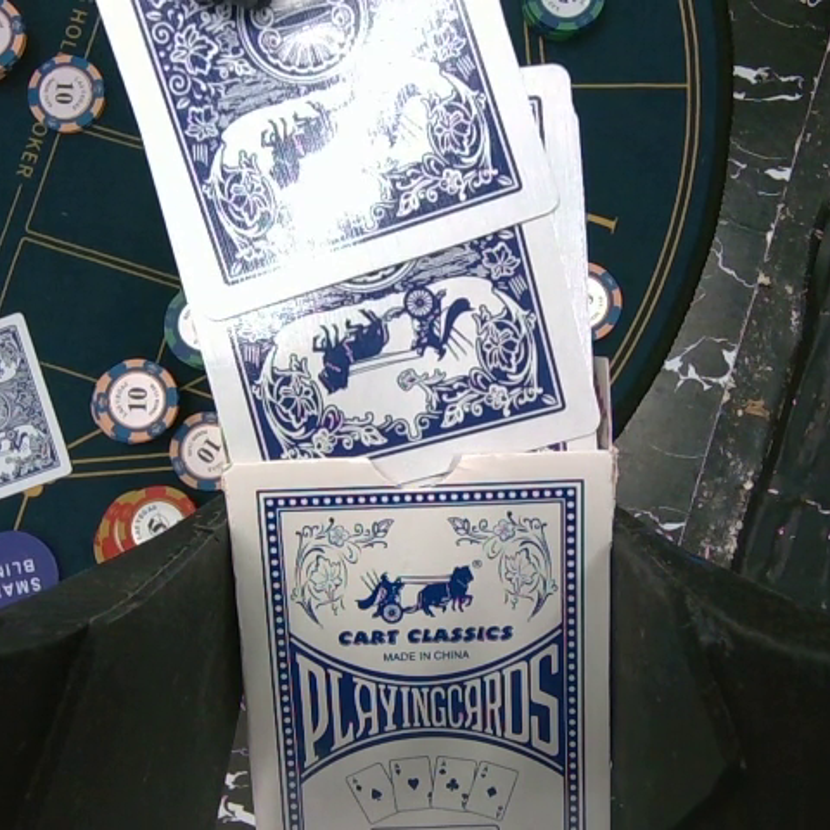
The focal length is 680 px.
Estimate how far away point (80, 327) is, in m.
0.348
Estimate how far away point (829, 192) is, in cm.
35.6
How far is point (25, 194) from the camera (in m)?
0.350
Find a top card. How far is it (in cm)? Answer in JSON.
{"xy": [332, 142], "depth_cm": 11.3}
